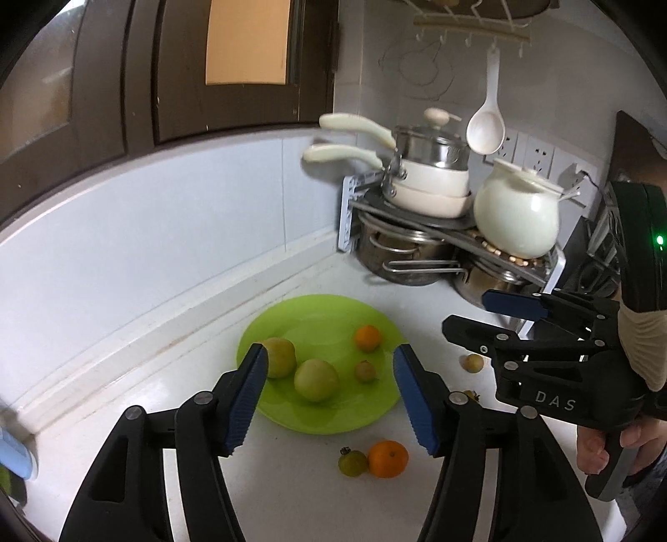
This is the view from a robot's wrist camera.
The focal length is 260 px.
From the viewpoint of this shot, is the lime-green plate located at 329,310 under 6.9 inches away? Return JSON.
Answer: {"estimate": false}
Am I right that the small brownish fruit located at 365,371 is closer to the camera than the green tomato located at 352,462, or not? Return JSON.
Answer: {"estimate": false}
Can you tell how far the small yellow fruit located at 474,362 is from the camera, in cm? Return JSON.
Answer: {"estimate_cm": 30.3}
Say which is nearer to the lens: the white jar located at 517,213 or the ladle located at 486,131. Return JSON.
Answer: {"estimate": "white jar"}
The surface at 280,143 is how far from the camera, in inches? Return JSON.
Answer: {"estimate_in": 13.5}
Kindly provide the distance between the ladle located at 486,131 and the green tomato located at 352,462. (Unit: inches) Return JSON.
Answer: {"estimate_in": 20.2}
